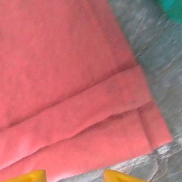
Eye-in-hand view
Question: Checking: how far is the doubled hem seen at (x=76, y=114) from my camera right now? I need it in cm. No need to be exact. Answer in JSON.
Answer: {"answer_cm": 18}

